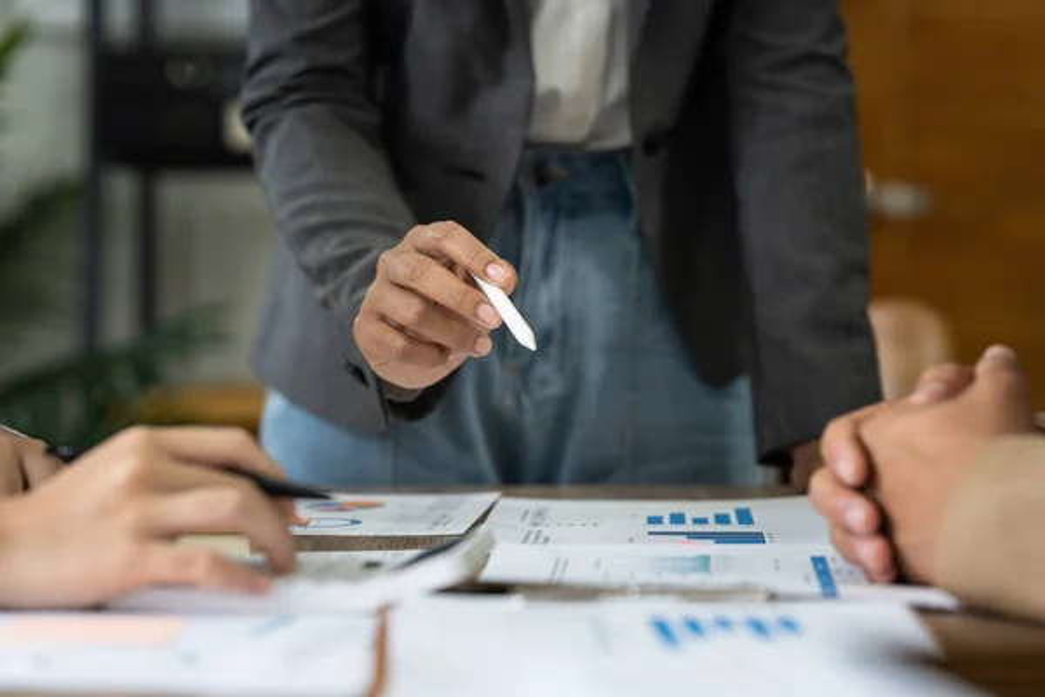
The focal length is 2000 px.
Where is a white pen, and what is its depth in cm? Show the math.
Location: (507, 314)
Edges: (474, 274), (535, 349)
Apparent size = √((535 − 474)² + (349 − 274)²) = 97 px
Real size ≈ 5.5 cm
Distance = focal length × real size ÷ apparent size = 2000 × 5.5 ÷ 97 = 113.4 cm
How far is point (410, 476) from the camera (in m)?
1.507
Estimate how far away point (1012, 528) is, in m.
0.903
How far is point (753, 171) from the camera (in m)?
1.492
